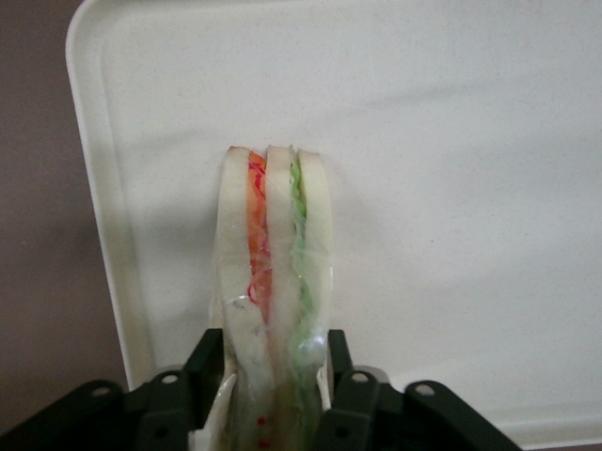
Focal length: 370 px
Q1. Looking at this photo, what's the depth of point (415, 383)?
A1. Estimated at 11.0 centimetres.

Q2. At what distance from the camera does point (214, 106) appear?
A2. Roughly 18.5 centimetres.

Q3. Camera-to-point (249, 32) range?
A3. Somewhere near 17.9 centimetres.

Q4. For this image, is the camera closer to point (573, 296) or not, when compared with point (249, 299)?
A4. No

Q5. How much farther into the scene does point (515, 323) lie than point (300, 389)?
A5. About 6.6 centimetres further away.

